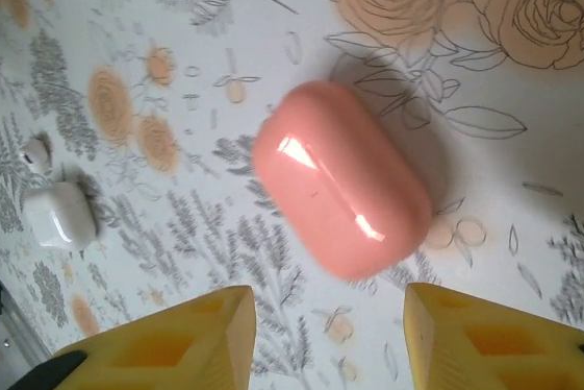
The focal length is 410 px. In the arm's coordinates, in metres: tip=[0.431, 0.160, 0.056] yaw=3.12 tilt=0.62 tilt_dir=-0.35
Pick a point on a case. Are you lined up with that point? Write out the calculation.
Case: at (60, 214)
Where the gripper would land if lowered straight down: (377, 257)
Gap right in the image ≈ -0.213 m
Gap up in the image ≈ -0.040 m (measured parallel to the ground, though from here the point appears above the landing spot)
Image right, in the arm's axes = (cos(yaw), sin(yaw)) = (cos(3.12), sin(3.12)) = (-1.000, 0.022)
Image up, in the arm's axes = (-sin(yaw), cos(yaw)) = (-0.022, -1.000)
Move = gap right × image right + gap up × image up = -0.213 × (-1.000, 0.022) + (-0.040) × (-0.022, -1.000) = (0.214, 0.035) m
New position = tip + move = (0.431, 0.160) + (0.214, 0.035) = (0.645, 0.195) m
Distance to move = √(0.214² + 0.035²) = 0.217 m
Lined up (within 0.02 m)? 0.217 ≥ 0.02, so no
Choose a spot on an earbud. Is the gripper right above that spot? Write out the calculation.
Earbud: at (35, 153)
Where the gripper would land if lowered straight down: (377, 257)
Gap right in the image ≈ -0.256 m
Gap up in the image ≈ -0.010 m (measured parallel to the ground, though from here the point appears above the landing spot)
Image right, in the arm's axes = (cos(yaw), sin(yaw)) = (cos(3.12), sin(3.12)) = (-1.000, 0.022)
Image up, in the arm's axes = (-sin(yaw), cos(yaw)) = (-0.022, -1.000)
Move = gap right × image right + gap up × image up = -0.256 × (-1.000, 0.022) + (-0.010) × (-0.022, -1.000) = (0.256, 0.004) m
New position = tip + move = (0.431, 0.160) + (0.256, 0.004) = (0.687, 0.164) m
Distance to move = √(0.256² + 0.004²) = 0.256 m
Lined up (within 0.02 m)? 0.256 ≥ 0.02, so no
